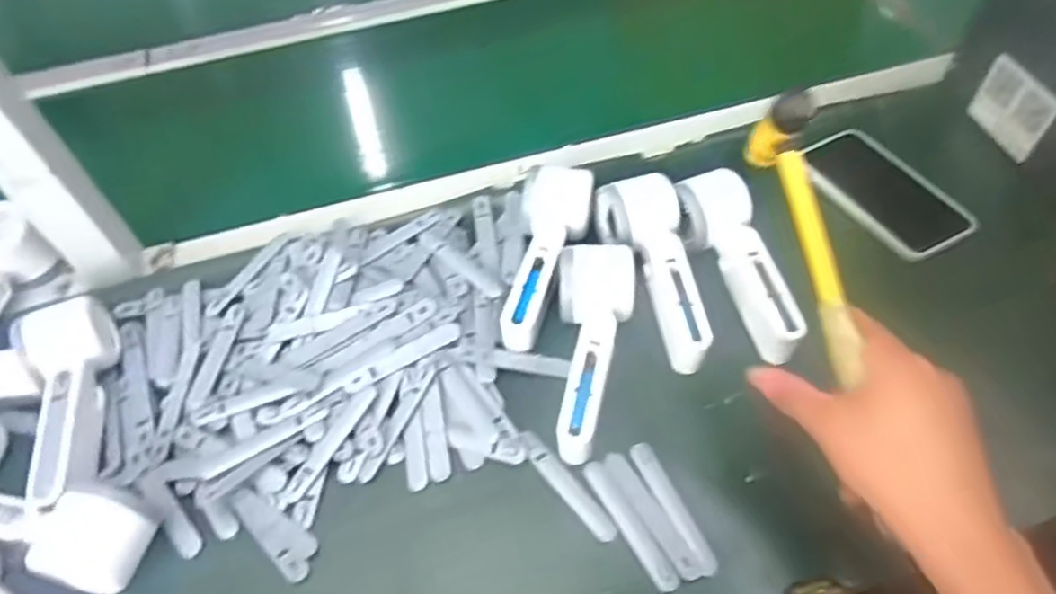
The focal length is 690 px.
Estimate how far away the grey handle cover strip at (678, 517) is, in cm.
45.6
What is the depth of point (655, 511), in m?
0.45
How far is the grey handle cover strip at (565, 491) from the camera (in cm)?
46.8
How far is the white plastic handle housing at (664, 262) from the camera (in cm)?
53.1
